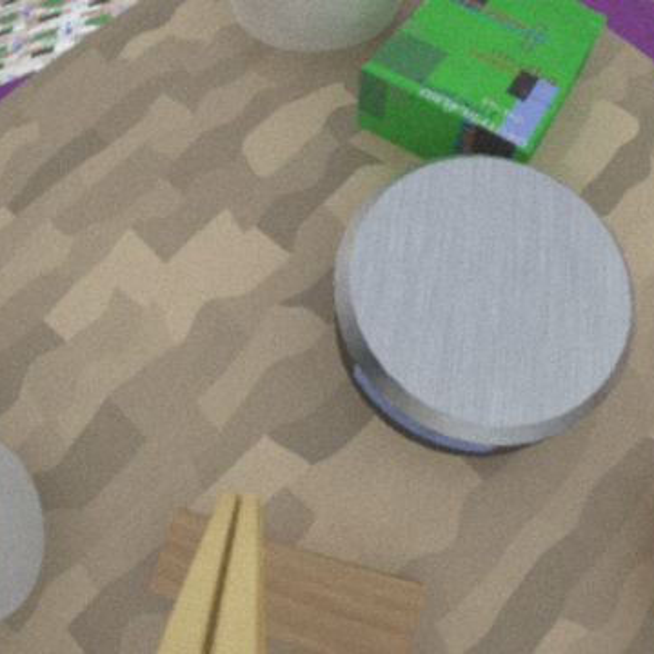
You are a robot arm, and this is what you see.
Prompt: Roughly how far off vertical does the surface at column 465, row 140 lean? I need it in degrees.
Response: 0

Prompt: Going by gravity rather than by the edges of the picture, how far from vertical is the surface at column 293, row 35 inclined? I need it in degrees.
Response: 8

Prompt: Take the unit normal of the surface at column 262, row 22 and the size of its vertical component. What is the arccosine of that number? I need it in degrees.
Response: 82

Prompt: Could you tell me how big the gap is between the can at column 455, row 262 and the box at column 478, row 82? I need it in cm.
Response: 0.4

